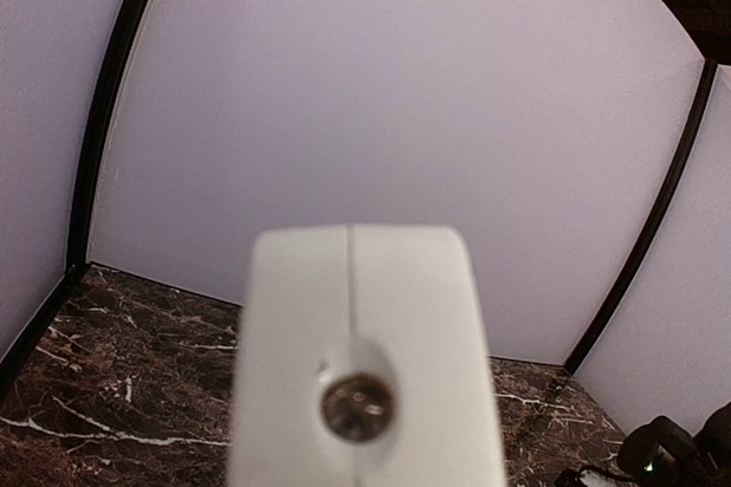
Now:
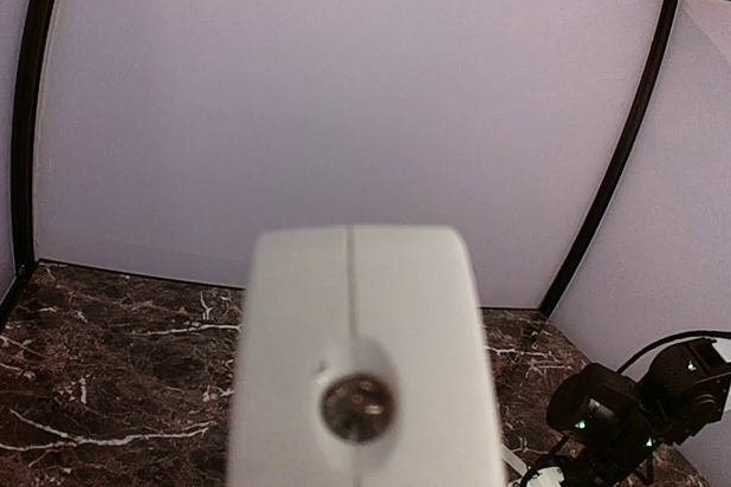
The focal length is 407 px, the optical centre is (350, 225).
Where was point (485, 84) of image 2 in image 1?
[533, 144]
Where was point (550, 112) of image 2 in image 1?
[591, 175]
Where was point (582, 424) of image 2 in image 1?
moved
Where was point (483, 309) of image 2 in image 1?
[511, 360]
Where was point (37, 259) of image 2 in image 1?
[88, 261]
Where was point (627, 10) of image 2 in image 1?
[668, 79]
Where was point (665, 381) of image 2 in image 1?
on the gripper
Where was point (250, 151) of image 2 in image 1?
[311, 187]
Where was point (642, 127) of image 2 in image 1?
[676, 193]
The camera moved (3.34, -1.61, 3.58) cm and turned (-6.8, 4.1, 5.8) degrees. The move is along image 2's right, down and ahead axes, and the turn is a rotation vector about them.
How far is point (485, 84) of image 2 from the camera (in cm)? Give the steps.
Match in image 1: (533, 144)
Lens distortion: too large to triangulate
Estimated depth ≈ 67.7 cm
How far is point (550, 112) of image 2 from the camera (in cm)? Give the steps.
Match in image 1: (591, 175)
Lens distortion: too large to triangulate
Estimated depth ≈ 75.5 cm
